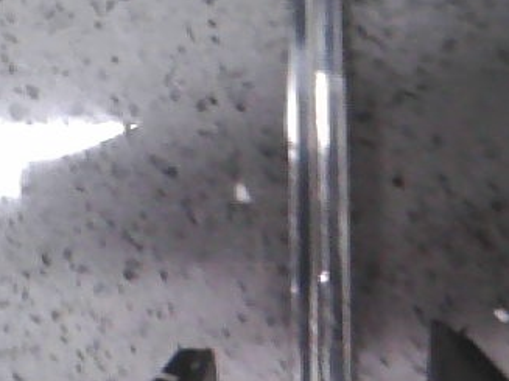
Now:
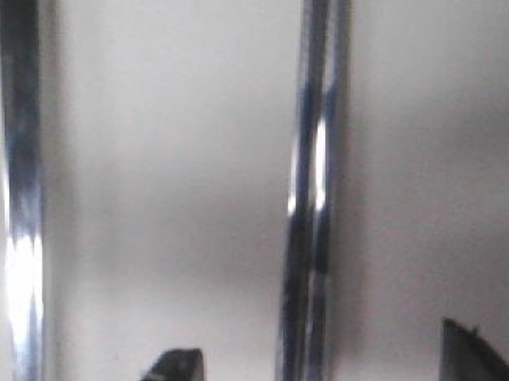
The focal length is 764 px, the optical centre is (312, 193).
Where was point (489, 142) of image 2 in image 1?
out of view
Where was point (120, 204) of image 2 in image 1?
out of view
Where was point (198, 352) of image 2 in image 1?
on the gripper
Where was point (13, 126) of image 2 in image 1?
out of view
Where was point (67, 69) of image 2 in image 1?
out of view
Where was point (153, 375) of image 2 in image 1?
on the gripper
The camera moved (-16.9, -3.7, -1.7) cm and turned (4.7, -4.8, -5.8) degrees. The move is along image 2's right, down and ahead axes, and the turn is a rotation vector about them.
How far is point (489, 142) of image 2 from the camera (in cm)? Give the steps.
Match in image 1: out of view, so can't triangulate
Depth by eye ≈ 15.1 cm
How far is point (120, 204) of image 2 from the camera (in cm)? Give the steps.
Match in image 1: out of view, so can't triangulate
Depth by eye ≈ 15.5 cm
